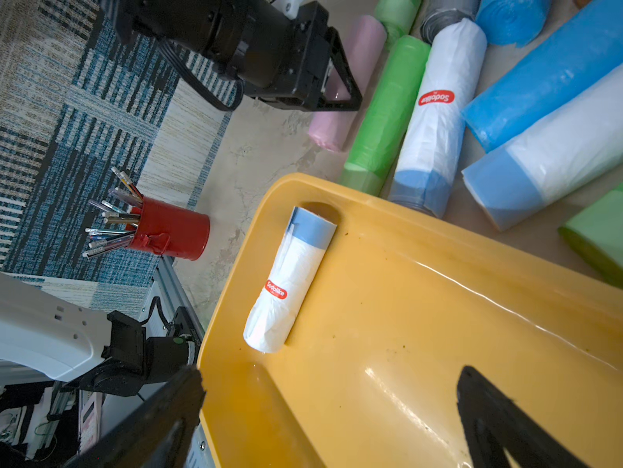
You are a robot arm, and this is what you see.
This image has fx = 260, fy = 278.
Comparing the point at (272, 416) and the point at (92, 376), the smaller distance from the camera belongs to the point at (272, 416).
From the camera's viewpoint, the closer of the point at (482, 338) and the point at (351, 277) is the point at (482, 338).
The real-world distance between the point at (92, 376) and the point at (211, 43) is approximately 38.3 centimeters.
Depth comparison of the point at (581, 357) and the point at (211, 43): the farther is the point at (211, 43).
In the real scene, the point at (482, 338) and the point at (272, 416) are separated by 22.4 centimeters, point to point.
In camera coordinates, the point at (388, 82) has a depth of 24.7 centimeters.
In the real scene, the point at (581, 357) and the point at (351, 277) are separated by 17.2 centimeters, point to point.
